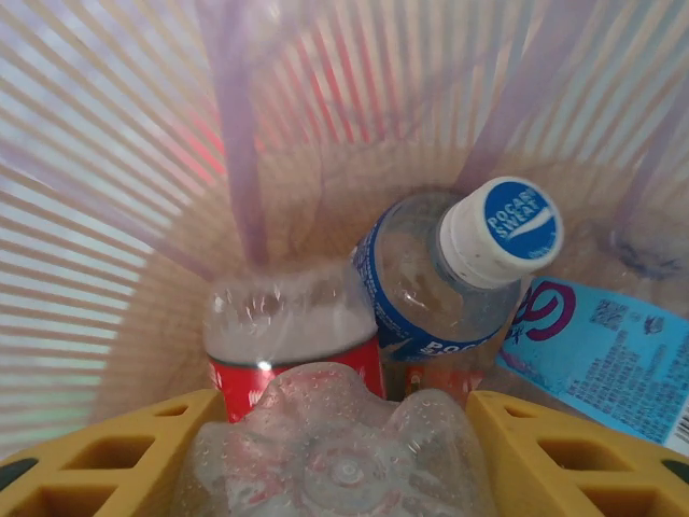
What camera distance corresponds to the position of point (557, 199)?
0.487 feet

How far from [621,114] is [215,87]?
10.8 centimetres

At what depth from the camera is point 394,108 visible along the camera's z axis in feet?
0.41

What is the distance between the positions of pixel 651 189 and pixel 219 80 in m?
0.13

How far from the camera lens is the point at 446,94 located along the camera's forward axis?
11.5 centimetres

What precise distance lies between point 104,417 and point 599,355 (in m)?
0.16

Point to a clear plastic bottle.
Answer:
(339, 458)

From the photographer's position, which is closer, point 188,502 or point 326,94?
point 188,502

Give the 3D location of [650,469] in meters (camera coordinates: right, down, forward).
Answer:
(0.044, 0.031, 0.061)

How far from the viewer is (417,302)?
0.14 metres

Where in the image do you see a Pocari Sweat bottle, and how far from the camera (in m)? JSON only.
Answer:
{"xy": [463, 269], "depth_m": 0.132}

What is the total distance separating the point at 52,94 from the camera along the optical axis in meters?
0.10

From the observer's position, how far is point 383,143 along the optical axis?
0.14 metres

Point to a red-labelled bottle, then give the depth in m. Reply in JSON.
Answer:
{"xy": [291, 339], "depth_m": 0.129}

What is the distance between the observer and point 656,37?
85 millimetres

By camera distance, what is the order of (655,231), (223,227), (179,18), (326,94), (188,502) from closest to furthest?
1. (188,502)
2. (179,18)
3. (326,94)
4. (655,231)
5. (223,227)

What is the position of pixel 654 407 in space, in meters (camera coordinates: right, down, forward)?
(0.084, 0.041, 0.115)

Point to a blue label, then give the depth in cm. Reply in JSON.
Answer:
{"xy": [603, 345], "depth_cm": 12.4}

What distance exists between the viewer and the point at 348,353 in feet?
0.42

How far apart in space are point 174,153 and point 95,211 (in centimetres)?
3.0

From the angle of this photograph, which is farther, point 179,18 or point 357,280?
point 357,280
